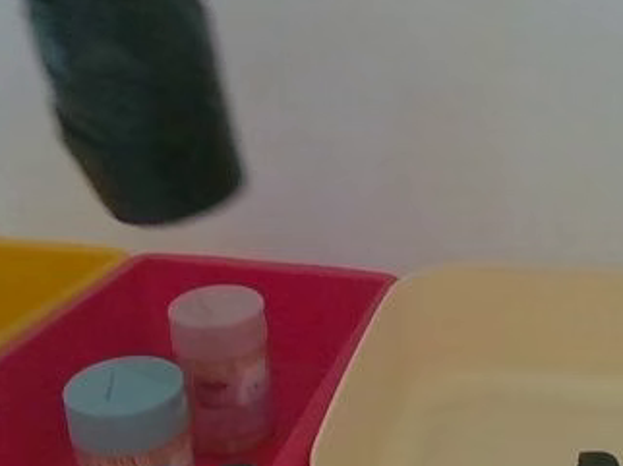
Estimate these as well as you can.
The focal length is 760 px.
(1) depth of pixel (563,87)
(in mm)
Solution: approx. 424 mm
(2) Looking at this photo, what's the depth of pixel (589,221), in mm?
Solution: approx. 448 mm
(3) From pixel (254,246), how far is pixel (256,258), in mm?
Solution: approx. 8 mm
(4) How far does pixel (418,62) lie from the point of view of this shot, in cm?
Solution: approx. 44.7 cm
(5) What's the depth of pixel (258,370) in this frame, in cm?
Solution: approx. 37.8 cm
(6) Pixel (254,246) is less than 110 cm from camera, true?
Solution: yes
